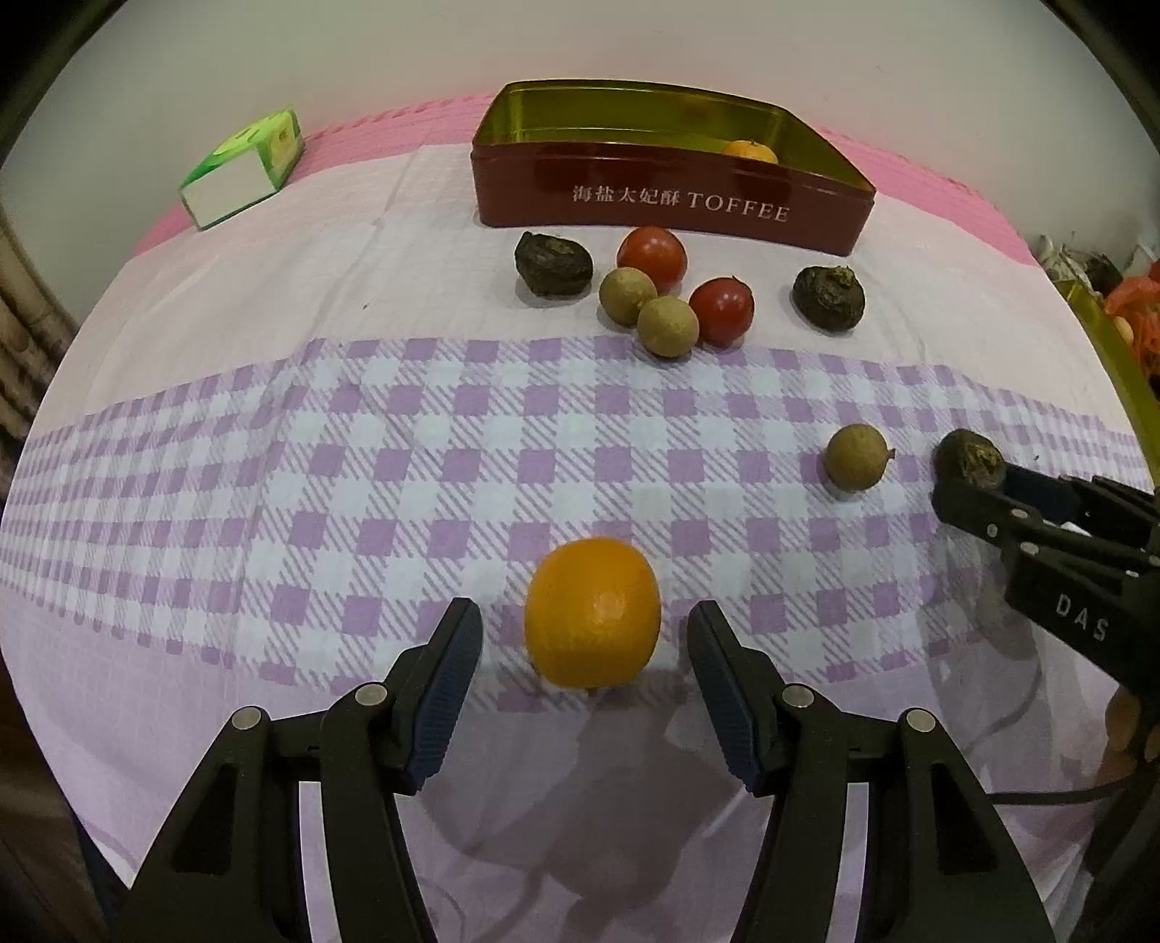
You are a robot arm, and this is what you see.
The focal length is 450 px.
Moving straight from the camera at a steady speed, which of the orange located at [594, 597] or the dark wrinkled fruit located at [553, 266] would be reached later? the dark wrinkled fruit
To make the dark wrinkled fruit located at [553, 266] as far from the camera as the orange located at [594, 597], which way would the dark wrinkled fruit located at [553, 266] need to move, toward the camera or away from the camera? toward the camera
